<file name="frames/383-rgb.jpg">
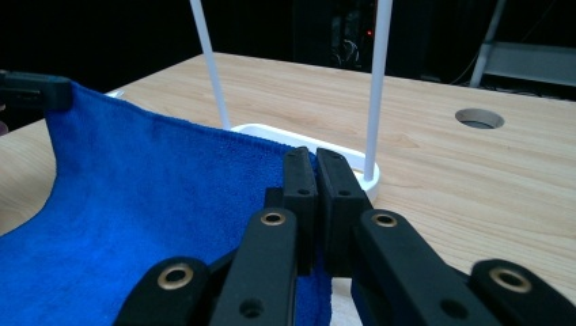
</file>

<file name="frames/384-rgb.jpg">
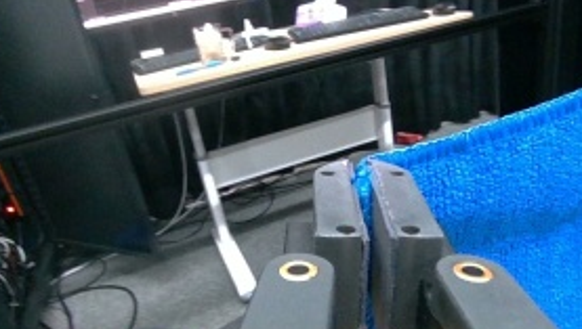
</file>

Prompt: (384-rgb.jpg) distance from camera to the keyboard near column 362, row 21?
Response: The depth is 142.1 centimetres.

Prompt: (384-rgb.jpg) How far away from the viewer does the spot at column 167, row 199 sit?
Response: The spot at column 167, row 199 sits about 197.5 centimetres away.

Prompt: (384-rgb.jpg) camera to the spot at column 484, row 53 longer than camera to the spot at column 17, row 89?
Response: yep

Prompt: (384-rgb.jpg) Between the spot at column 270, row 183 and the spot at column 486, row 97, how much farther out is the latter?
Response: Estimated 39.4 centimetres.

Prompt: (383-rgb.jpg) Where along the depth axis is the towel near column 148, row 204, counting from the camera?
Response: About 21.8 centimetres from the camera.

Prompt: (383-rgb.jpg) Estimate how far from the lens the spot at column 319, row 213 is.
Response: 8.7 centimetres or so.

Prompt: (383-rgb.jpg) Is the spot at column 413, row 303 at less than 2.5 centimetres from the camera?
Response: nope

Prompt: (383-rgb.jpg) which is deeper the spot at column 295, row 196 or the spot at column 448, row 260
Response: The spot at column 448, row 260 lies farther out.

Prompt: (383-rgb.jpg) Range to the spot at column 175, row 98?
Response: The camera is 46.8 centimetres from the spot at column 175, row 98.

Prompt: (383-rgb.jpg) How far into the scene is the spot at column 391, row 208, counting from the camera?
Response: It's 24.2 centimetres away.

